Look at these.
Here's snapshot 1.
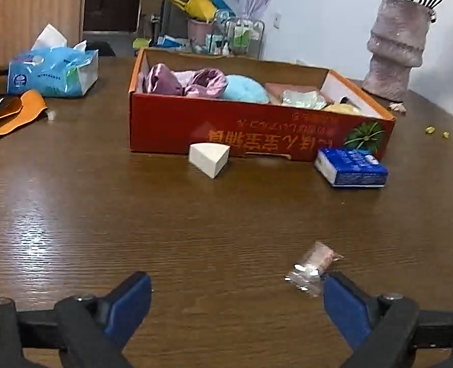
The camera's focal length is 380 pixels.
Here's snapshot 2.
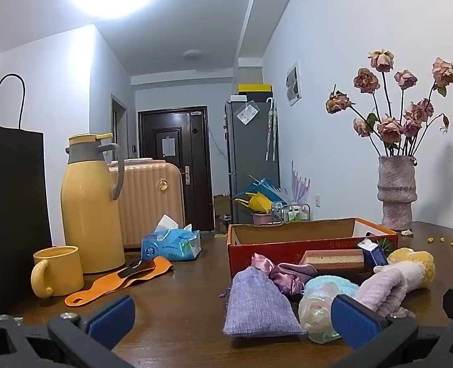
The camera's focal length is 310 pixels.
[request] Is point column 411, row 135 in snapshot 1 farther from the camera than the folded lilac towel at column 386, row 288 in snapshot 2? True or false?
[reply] True
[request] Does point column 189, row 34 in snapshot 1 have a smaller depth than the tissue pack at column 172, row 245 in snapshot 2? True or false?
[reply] False
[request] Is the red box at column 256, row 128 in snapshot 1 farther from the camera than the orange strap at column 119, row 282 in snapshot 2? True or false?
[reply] False
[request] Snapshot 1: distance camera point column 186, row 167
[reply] 40.9 cm
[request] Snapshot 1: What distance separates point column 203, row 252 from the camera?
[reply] 30.0 cm
